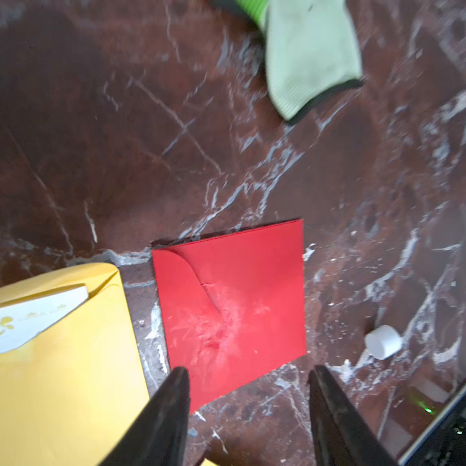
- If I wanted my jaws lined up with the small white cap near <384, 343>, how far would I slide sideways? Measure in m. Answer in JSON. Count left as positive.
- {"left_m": -0.125}
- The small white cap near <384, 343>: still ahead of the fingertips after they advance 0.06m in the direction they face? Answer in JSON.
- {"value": true}
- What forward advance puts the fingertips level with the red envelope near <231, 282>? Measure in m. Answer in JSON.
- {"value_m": 0.082}
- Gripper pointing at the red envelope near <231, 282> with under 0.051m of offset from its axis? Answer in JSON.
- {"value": true}
